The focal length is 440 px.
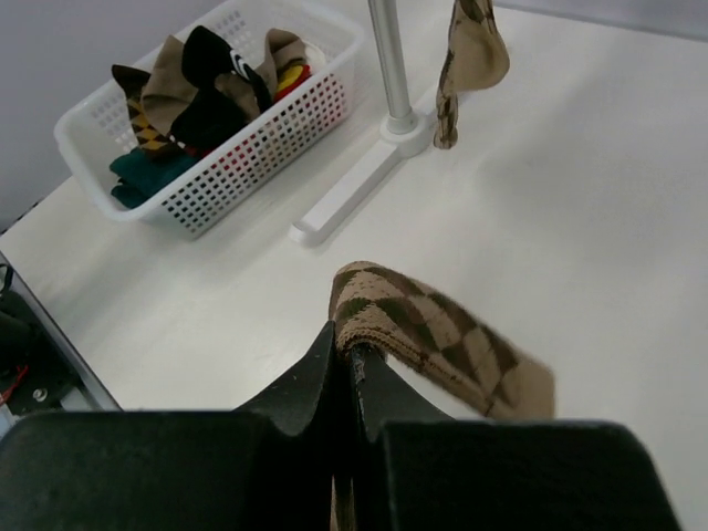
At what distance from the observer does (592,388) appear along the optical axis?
336mm

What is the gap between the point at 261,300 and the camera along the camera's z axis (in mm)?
458

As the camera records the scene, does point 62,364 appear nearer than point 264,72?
Yes

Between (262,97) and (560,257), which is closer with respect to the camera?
(560,257)

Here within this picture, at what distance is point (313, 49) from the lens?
56.1cm

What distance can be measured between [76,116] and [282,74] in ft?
0.890

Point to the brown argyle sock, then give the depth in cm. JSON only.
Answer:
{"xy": [443, 332], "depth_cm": 15.2}

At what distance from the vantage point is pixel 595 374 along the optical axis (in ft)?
1.117

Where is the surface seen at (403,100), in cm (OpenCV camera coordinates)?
(5.2, -18.1, 46.2)

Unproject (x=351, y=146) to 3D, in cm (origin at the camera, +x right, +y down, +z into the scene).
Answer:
(-0.4, -15.3, 54.0)

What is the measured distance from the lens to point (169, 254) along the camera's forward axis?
526 mm

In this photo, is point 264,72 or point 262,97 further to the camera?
point 264,72

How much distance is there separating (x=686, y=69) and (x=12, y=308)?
0.835 metres

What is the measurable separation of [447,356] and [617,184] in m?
0.375

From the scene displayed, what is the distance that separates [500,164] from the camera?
1.540ft

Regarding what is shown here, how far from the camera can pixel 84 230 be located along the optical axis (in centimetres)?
59.1

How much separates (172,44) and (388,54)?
0.312 metres

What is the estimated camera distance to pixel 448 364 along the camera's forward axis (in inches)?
5.64
